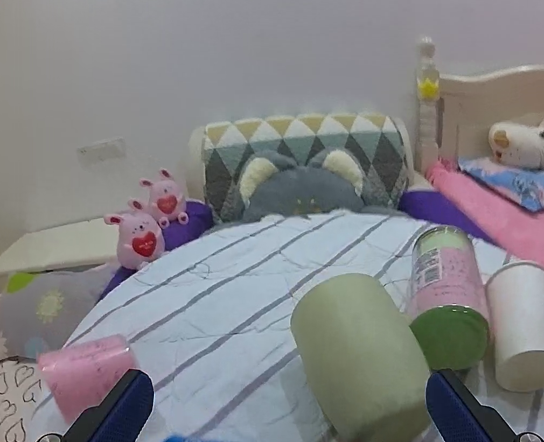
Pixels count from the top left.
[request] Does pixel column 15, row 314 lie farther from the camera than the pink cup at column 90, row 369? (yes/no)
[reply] Yes.
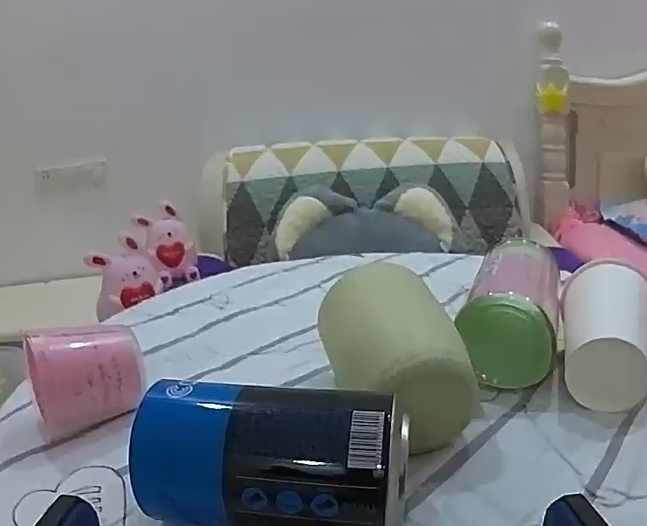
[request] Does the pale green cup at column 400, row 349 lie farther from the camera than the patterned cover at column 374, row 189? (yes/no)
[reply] No.
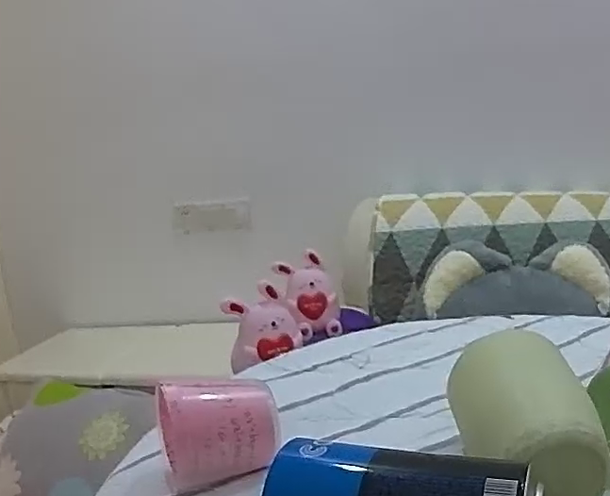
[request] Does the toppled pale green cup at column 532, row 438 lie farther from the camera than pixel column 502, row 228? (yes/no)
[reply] No.
